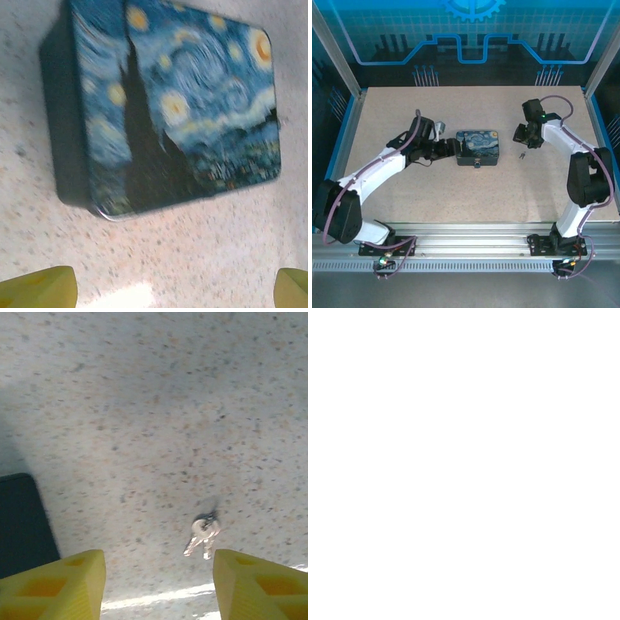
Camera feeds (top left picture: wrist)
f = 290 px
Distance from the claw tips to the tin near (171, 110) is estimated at 0.113 meters.
